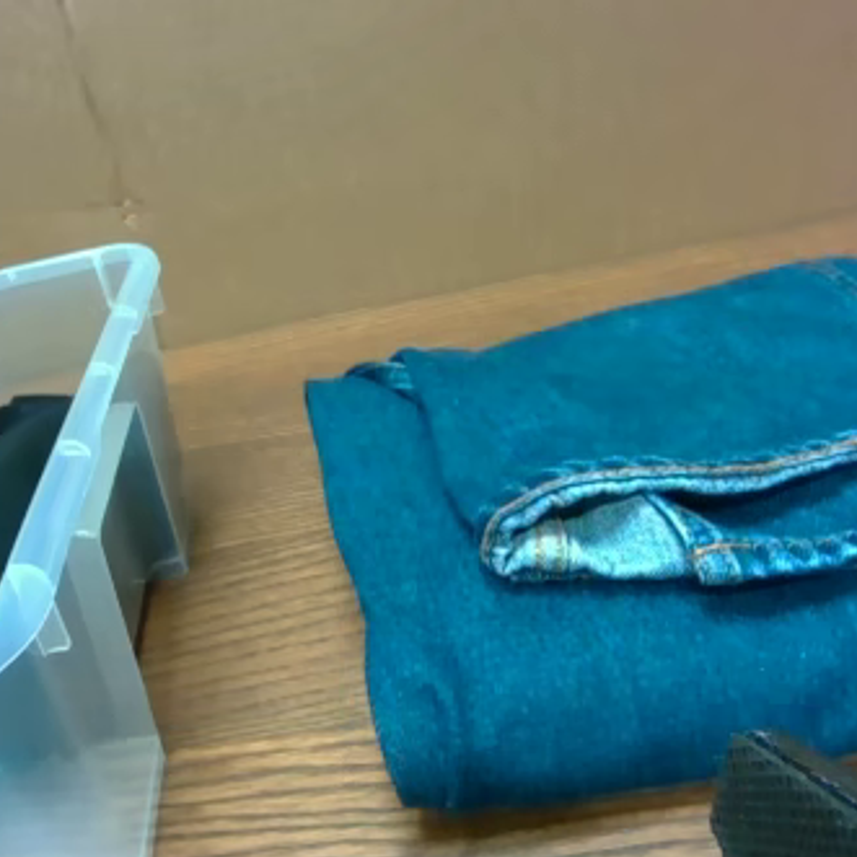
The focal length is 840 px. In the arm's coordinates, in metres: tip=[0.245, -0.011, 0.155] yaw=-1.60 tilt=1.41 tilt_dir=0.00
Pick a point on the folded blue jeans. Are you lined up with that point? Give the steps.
Folded blue jeans: at (752, 521)
Where the gripper would land if lowered vertically: below the picture
Error right in the picture ≈ 0.125 m
Error up in the picture ≈ 0.167 m
Picture right, in the arm's axes = (cos(yaw), sin(yaw)) = (cos(-1.60), sin(-1.60)) = (-0.029, -1.000)
Picture up, in the arm's axes = (-sin(yaw), cos(yaw)) = (1.000, -0.029)
Move = error right × picture right + error up × picture up = 0.125 × (-0.029, -1.000) + 0.167 × (1.000, -0.029) = (0.163, -0.130) m
Goal = tip + move = (0.245, -0.011) + (0.163, -0.130) = (0.408, -0.141) m
Distance to move = √(0.163² + (-0.130)²) = 0.208 m
Lined up (within 0.02 m)? 0.208 ≥ 0.02, so no
